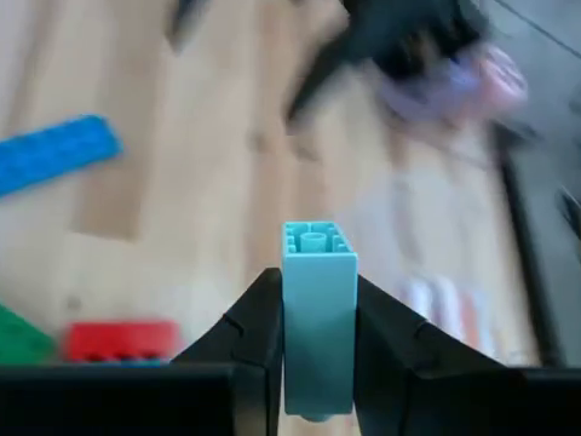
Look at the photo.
Please tell me whether the light-blue brick at (x=320, y=302) or pixel (x=263, y=258) is farther from the camera. Reply in plain English.
Answer: The farther one is pixel (x=263, y=258).
In the actual world, pixel (x=76, y=222) is how far from the light-blue brick at (x=320, y=302)? Reply in plain English.
Answer: Somewhere around 24.0 cm.
Pixel (x=180, y=127) vs pixel (x=128, y=251): is the first one farther from the camera? True or false?
Answer: true
Next, the distance between pixel (x=148, y=161) and pixel (x=180, y=127). Reply in plain English.
Answer: 4.6 cm or so.
Camera-to-pixel (x=562, y=98) range? Reply in plain English.
Answer: Its depth is about 330.8 cm.
